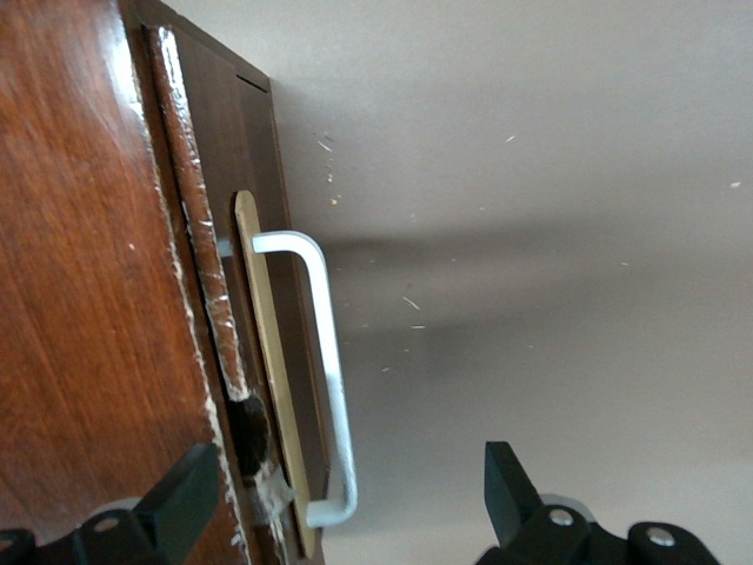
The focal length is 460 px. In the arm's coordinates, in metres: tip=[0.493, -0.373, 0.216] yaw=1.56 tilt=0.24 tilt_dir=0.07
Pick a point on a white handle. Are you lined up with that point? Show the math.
White handle: pixel (333, 511)
Where the gripper would land: (361, 276)
Error right in the image ~ -0.015 m
Error up in the image ~ -0.084 m
Image right, in the arm's axes = (cos(yaw), sin(yaw)) = (cos(1.56), sin(1.56)) = (0.011, 1.000)
Image up, in the arm's axes = (-sin(yaw), cos(yaw)) = (-1.000, 0.011)
Move = error right * image right + error up * image up = -0.015 * (0.011, 1.000) + (-0.084) * (-1.000, 0.011) = (0.084, -0.016) m
Target = tip + move = (0.493, -0.373) + (0.084, -0.016) = (0.577, -0.389) m
Length of the move = sqrt(0.084**2 + (-0.016)**2) = 0.086 m
Lined up (within 0.02 m)? 0.086 >= 0.02, so no
